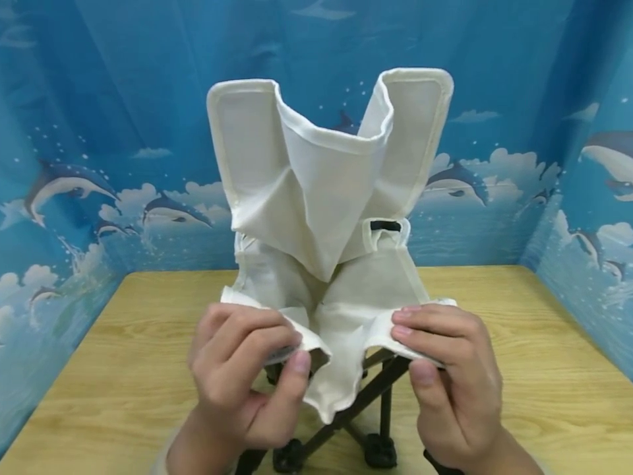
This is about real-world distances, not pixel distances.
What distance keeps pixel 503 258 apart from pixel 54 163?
1.016m

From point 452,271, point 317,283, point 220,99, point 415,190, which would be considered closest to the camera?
point 220,99

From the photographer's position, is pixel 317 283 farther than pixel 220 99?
Yes

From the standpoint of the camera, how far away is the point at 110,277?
69.6cm

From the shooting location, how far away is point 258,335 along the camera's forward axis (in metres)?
0.200

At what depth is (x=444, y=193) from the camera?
67.3 centimetres

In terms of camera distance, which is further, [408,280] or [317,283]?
[317,283]

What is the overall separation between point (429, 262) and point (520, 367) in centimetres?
29.1

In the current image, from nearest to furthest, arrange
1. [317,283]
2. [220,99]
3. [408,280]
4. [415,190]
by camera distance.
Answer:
[220,99] < [415,190] < [408,280] < [317,283]

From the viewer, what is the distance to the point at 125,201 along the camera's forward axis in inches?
25.36

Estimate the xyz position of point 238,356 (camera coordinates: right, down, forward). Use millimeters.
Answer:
(-51, 86, 200)

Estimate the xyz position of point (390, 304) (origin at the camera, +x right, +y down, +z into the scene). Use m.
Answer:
(0.084, 0.085, 0.368)

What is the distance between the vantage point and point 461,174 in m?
0.648

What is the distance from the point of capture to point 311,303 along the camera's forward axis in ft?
1.378

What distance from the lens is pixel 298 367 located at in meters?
0.220

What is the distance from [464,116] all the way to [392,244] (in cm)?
37.5

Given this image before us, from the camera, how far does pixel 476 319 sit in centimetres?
23.3

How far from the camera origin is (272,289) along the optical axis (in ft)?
1.151

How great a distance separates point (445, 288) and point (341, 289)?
453mm

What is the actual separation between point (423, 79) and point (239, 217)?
0.199 meters

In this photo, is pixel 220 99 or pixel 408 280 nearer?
pixel 220 99

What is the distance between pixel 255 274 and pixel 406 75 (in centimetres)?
26.1

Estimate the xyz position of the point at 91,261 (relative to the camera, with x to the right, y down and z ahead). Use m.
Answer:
(-0.470, 0.056, 0.614)
